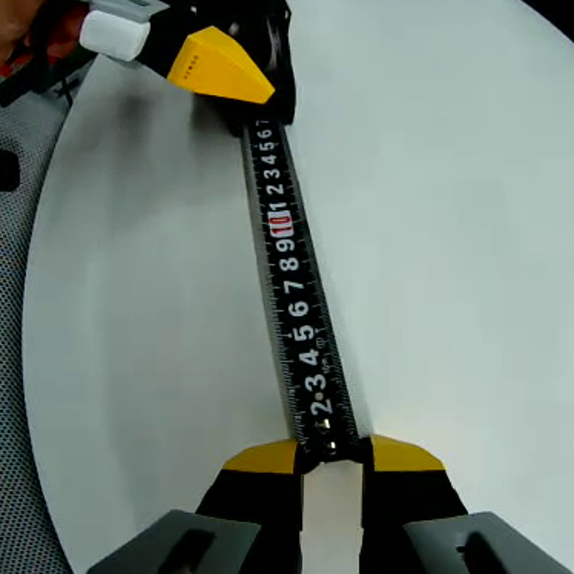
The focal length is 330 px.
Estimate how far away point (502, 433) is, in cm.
12.6
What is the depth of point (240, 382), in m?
0.135
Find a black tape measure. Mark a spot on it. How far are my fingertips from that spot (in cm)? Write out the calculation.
Where the fingertips would meet: at (343, 426), depth ≈ 12.5 cm
Black tape measure: at (315, 385), depth ≈ 11.4 cm
Ahead = object depth − fingertip depth = 11.4 − 12.5 = -1.1 cm
Right of the fingertips ≈ -1.1 cm
Down from the fingertips ≈ -2.3 cm
Total distance = √(ahead² + right² + down²) = √((-1.1)² + (-1.1)² + (-2.3)²) = 2.8 cm
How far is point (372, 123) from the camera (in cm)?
17.9
